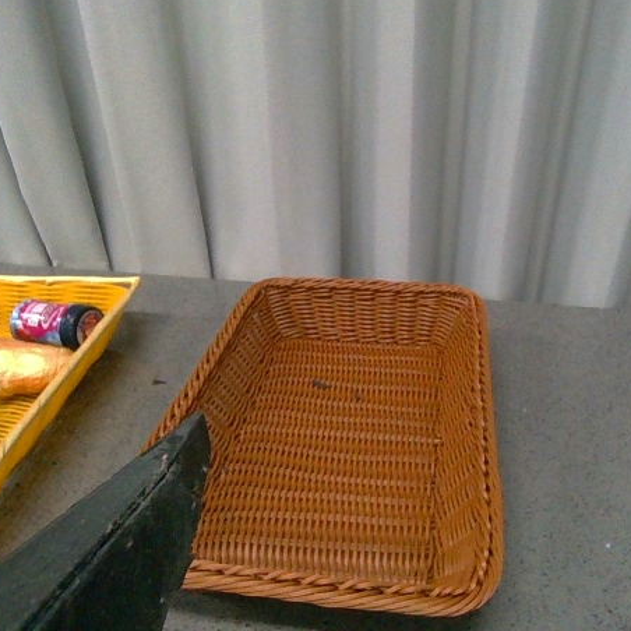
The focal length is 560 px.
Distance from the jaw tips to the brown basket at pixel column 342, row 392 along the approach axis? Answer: About 0.334 meters.
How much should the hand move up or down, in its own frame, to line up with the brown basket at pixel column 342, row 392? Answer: Shift 0.265 meters down.
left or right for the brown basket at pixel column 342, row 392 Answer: Pretty sure it's left.
